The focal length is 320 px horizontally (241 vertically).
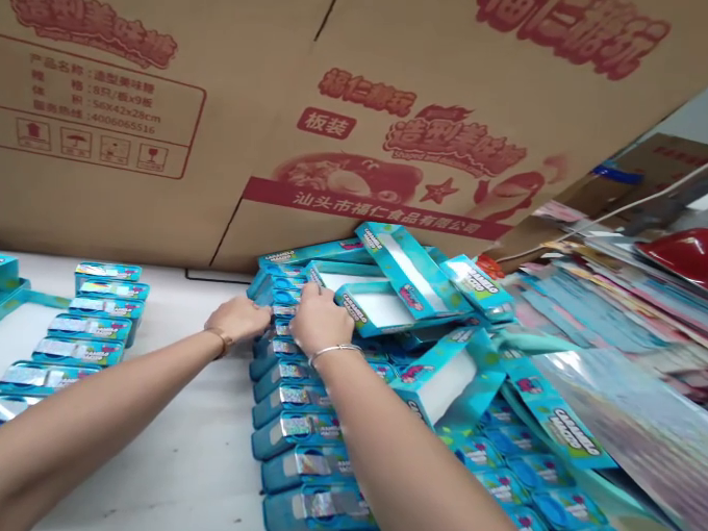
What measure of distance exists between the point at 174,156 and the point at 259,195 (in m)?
0.146

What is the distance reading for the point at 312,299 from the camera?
0.445 meters

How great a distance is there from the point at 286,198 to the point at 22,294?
424 millimetres

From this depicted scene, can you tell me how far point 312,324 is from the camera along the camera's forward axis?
0.416m

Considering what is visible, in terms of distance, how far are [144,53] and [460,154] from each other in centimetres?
45.9

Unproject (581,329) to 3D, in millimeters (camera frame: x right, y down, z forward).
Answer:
(420, 154, 833)

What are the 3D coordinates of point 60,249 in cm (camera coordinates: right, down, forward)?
(-46.7, -2.7, 41.9)

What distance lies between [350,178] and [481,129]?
0.644ft

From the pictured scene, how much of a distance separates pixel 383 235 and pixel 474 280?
21.3cm

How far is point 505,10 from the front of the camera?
357 millimetres

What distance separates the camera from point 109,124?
0.296m

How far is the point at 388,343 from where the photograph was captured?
0.542 metres

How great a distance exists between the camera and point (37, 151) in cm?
28.9

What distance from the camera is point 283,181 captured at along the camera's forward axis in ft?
1.501

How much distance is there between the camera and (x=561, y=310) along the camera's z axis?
871 mm

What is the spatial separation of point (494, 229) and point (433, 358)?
406mm

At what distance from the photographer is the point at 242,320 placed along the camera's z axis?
0.388 meters

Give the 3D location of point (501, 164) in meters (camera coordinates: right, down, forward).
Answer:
(0.222, -0.214, 0.580)
